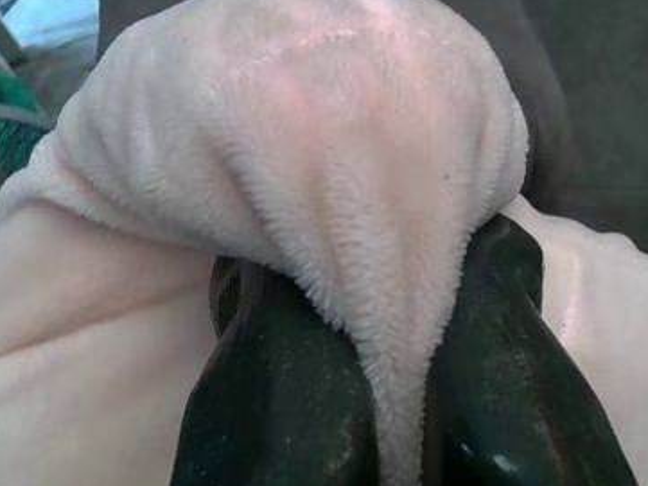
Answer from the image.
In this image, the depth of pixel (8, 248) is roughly 12.1 cm.
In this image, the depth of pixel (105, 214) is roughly 10.9 cm.
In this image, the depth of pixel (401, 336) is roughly 6.3 cm.
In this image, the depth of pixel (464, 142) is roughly 7.2 cm.
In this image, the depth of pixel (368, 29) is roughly 7.4 cm.
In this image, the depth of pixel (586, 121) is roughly 47.9 cm.
